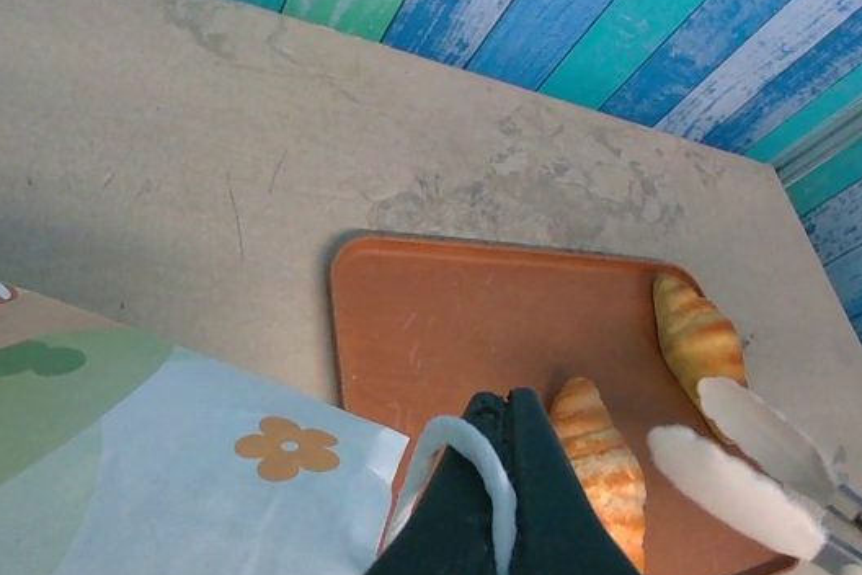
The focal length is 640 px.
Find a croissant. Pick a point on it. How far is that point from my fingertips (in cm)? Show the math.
Where the fingertips would meet: at (503, 424), depth ≈ 9.5 cm
Croissant: at (606, 468), depth ≈ 40.2 cm
Forward = object depth - fingertip depth = 40.2 - 9.5 = 30.7 cm
Right of the fingertips ≈ 6.7 cm
Down from the fingertips ≈ 13.4 cm
Straight-line distance = √(forward² + right² + down²) = √(30.7² + 6.7² + 13.4²) = 34.2 cm
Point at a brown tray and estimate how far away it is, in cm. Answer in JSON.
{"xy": [439, 320], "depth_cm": 44.7}
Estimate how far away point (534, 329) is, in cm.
49.1
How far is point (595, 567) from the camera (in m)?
0.053
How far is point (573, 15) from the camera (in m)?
0.635
